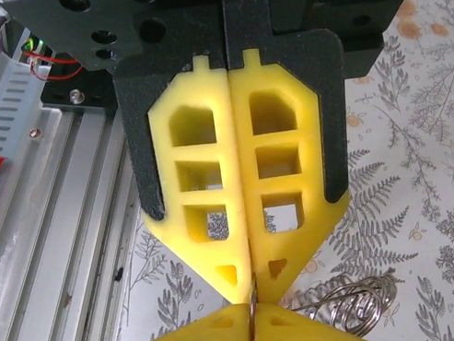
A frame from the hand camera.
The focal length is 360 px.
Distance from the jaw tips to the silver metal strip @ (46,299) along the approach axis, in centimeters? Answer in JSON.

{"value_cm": 13.8}

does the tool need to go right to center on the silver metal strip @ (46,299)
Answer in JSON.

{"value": false}

